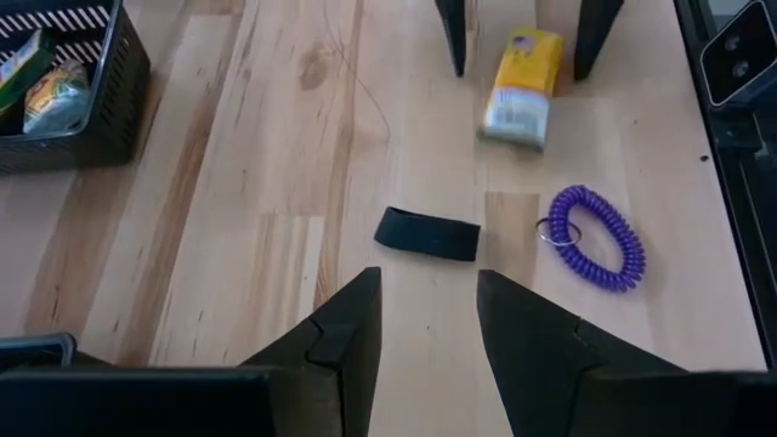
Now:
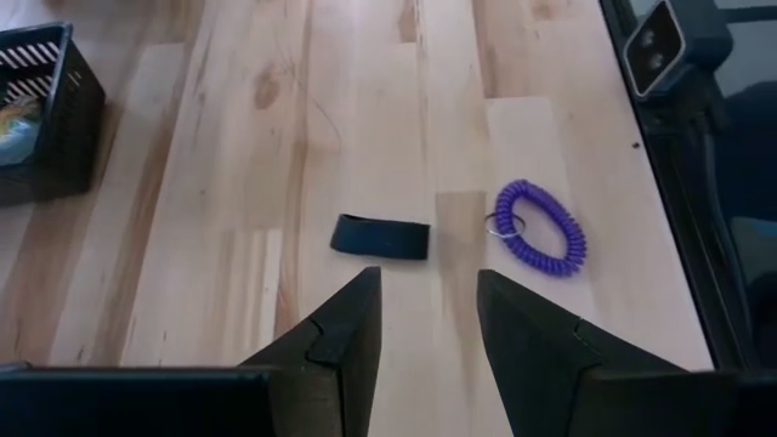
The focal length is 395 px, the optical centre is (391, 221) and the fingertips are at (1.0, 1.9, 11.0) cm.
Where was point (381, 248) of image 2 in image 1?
[428, 246]
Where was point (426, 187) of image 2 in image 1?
[476, 185]
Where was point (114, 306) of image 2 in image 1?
[151, 282]
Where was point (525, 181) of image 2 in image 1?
[583, 187]
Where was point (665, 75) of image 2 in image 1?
[749, 86]
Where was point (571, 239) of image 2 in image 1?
[628, 253]
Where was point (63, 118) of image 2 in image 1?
[110, 86]
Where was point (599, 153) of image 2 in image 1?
[663, 164]
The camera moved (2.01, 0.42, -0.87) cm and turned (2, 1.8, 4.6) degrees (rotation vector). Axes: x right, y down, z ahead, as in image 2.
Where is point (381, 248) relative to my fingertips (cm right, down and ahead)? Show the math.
Match in image 1: (428, 246)
Lens distortion: small
Corrected for the turn = (428, 246) rotated by (-2, -1.8, -4.6) degrees = (418, 257)
Parallax in x = 418 - 381 = 37 px
Pixels from centre = 418 - 391 = 27 px
Depth = (focal length * move right - pixels from centre * move ahead) / parallax = (395 * 2.01 - 27 * (-0.87)) / 37 = (793.95 - (-23.49)) / 37 = 817.44 / 37 = 22.1 cm
Right of the camera = (x - centre x) * depth / focal length = (381 - 391) * 22.1 / 395 = -0.6 cm
Down from the camera = (y - centre y) * depth / focal length = (248 - 221) * 22.1 / 395 = 1.5 cm
From the fingertips = (right, down, depth) - fingertips = (-0.6, 1.5, 22.1) - (1.0, 1.9, 11.0) = (-1.6, -0.4, 11.1) cm
Between the fingers? no
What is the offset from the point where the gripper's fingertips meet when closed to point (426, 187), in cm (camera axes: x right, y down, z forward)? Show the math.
Match in image 1: (476, 185)
Lens distortion: small
Corrected for the turn = (476, 185) rotated by (-2, -1.8, -4.6) degrees = (460, 193)
Parallax in x = 460 - 426 = 34 px
Pixels from centre = 460 - 391 = 69 px
Depth = (focal length * move right - pixels from centre * move ahead) / parallax = (395 * 2.01 - 69 * (-0.87)) / 34 = (793.95 - (-60.03)) / 34 = 853.98 / 34 = 25.1 cm
Right of the camera = (x - centre x) * depth / focal length = (426 - 391) * 25.1 / 395 = 2.2 cm
Down from the camera = (y - centre y) * depth / focal length = (187 - 221) * 25.1 / 395 = -2.2 cm
From the fingertips = (right, down, depth) - fingertips = (2.2, -2.2, 25.1) - (1.0, 1.9, 11.0) = (1.2, -4.1, 14.1) cm
Between the fingers? no
